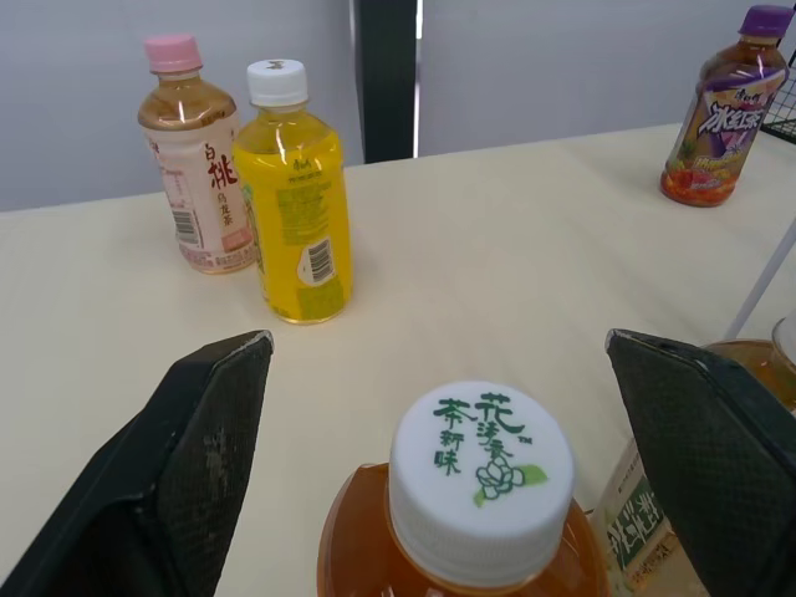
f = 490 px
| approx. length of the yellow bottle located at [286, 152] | 156 mm |
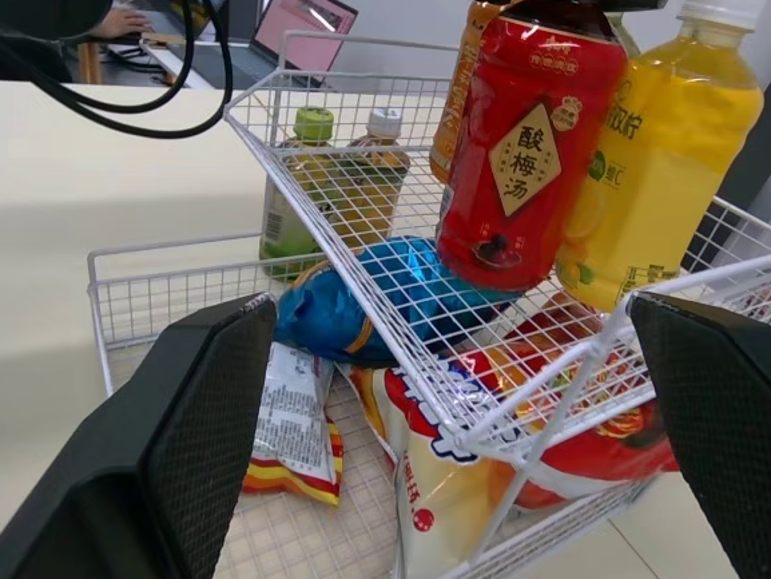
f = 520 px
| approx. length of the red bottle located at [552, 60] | 122 mm |
